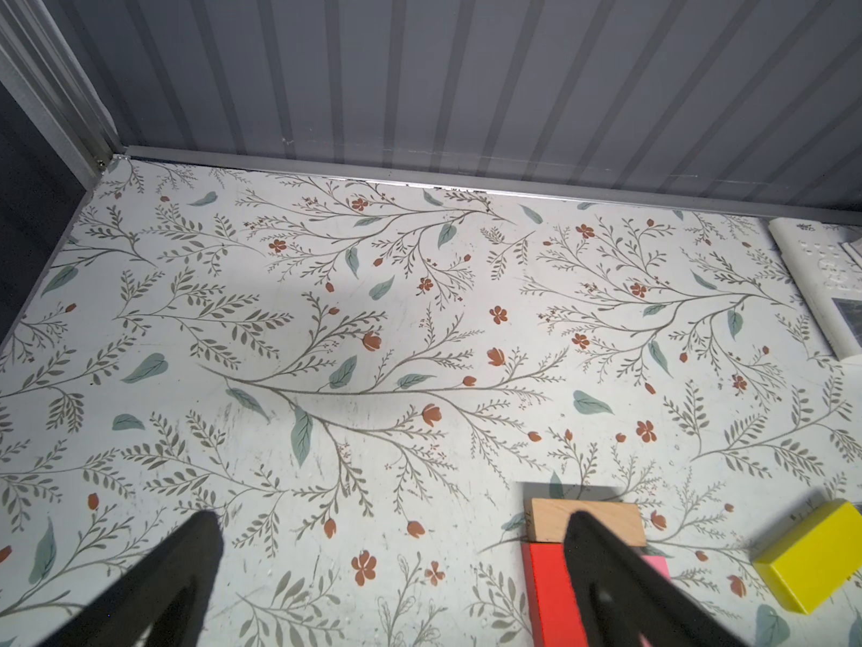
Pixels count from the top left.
Prompt: If the yellow block at column 809, row 562 were nudged slightly to the left from the camera's view, would the yellow block at column 809, row 562 and the tan block at column 550, row 513 end up further apart or closer together?
A) further apart
B) closer together
Response: B

Prompt: If this image were projected onto a thin screen and watched from behind the screen, would the yellow block at column 809, row 562 appear to the left or right of the tan block at column 550, row 513?
A) left
B) right
Response: A

